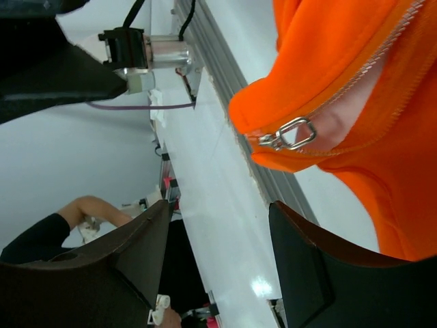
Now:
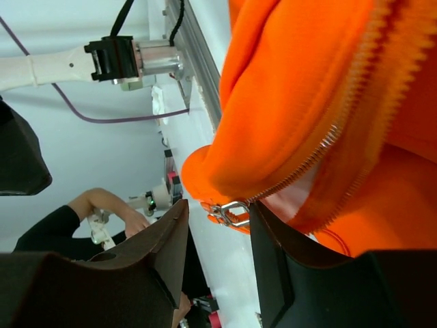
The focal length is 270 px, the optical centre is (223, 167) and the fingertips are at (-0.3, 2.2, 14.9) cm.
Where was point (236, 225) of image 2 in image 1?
[293, 149]
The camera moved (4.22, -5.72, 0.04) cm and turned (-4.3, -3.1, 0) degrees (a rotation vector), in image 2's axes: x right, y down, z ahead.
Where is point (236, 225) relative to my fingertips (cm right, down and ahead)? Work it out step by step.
Same point in image 1: (293, 149)
Lens distortion: small
Corrected for the turn = (293, 149) rotated by (4.3, 3.1, 0) degrees = (309, 128)
Disparity in y = 128 - 225 = -97 px
Pixels from centre = 128 - 167 = -39 px
Depth = (focal length * move down - pixels from centre * move ahead) / disparity = (270 * (-5.72) - (-39) * 0.04) / (-97) = (-1544.4 - (-1.56)) / (-97) = -1542.84 / (-97) = 15.9 cm
Right of the camera = (x - centre x) * depth / focal length = (236 - 223) * 15.9 / 270 = 0.8 cm
Down from the camera = (y - centre y) * depth / focal length = (225 - 167) * 15.9 / 270 = 3.4 cm
Offset = (right, down, depth) - fingertips = (0.8, 3.4, 15.9) - (-0.3, 2.2, 14.9) = (1.1, 1.2, 1.0) cm
Between the fingers? maybe
